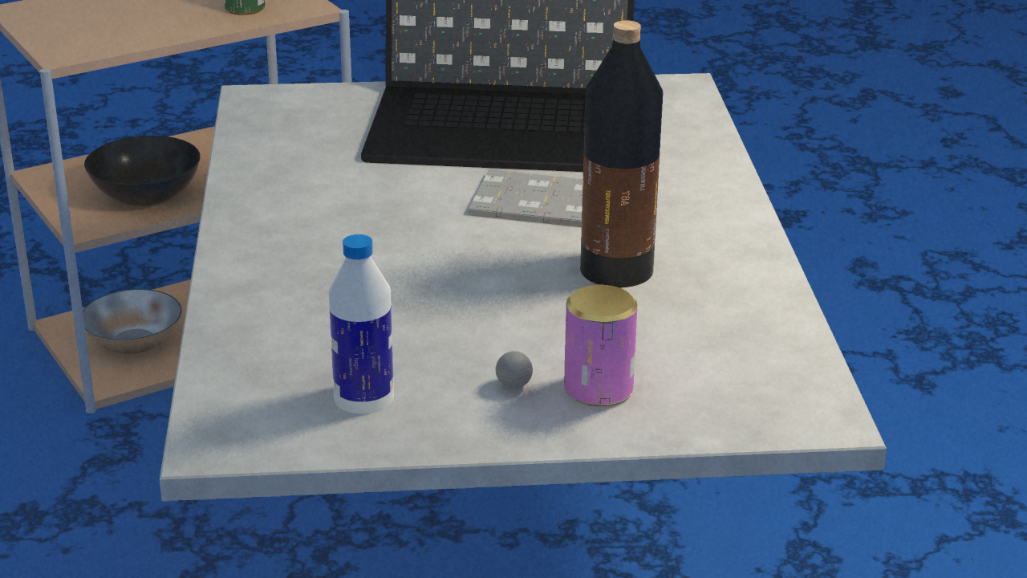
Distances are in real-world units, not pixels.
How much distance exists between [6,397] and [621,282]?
54.37 inches

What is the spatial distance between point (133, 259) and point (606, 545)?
1.258 meters

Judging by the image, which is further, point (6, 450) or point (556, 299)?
point (6, 450)

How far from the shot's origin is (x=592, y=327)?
1782 mm

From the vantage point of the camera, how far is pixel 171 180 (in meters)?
2.862

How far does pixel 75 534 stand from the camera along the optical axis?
265.8 cm

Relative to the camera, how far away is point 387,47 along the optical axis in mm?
2525

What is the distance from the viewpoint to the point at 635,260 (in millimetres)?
2039

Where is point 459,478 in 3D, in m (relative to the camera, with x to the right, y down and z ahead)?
(-0.054, 0.190, 1.745)

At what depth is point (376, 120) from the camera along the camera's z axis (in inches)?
95.92

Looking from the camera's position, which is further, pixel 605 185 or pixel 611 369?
pixel 605 185

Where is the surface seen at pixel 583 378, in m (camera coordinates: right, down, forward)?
(0.073, 0.093, 1.816)

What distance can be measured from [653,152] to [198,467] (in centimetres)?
63.2

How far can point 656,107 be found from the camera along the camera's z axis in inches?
77.09

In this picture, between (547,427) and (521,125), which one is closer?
(547,427)

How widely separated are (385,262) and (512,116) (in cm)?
43.6

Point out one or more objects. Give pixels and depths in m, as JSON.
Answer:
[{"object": "ball", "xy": [513, 369], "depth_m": 1.836}, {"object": "laptop", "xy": [490, 82], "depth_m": 2.527}]

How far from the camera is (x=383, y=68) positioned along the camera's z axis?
4272 millimetres
